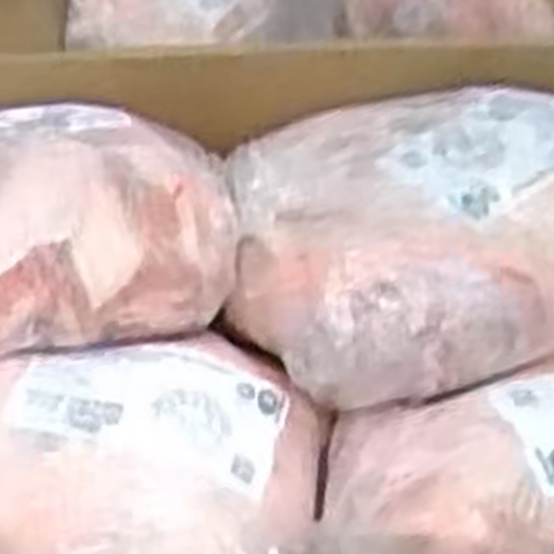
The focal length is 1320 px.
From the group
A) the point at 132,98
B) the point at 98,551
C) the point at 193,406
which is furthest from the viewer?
the point at 132,98

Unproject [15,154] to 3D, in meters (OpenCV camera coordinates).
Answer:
(-0.163, -0.077, 0.819)

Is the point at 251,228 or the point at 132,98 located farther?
the point at 132,98

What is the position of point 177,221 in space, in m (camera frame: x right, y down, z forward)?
(-0.059, -0.032, 0.779)

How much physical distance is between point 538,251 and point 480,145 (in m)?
0.094

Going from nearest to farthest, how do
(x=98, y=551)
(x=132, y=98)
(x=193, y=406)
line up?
(x=98, y=551) → (x=193, y=406) → (x=132, y=98)

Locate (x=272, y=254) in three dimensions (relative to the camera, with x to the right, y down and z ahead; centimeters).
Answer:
(-0.3, -1.3, 79.3)

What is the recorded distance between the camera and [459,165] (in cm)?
83.4

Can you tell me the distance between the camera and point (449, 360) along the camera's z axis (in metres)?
0.782

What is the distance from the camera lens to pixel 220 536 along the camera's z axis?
0.702 meters

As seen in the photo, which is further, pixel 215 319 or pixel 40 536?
pixel 215 319

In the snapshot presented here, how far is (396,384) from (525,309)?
8.6 cm

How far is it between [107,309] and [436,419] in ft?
0.664

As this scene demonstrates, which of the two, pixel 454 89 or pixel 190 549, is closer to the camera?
pixel 190 549

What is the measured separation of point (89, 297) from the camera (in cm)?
76.0

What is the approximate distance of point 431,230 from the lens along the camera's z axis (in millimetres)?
786

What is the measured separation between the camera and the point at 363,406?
2.578 feet

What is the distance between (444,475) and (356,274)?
123mm

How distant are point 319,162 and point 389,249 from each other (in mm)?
96

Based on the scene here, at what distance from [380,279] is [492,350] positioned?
0.087m

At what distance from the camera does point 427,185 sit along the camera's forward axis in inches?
32.20

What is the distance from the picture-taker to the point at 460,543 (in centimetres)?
70.3

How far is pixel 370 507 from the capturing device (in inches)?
28.64
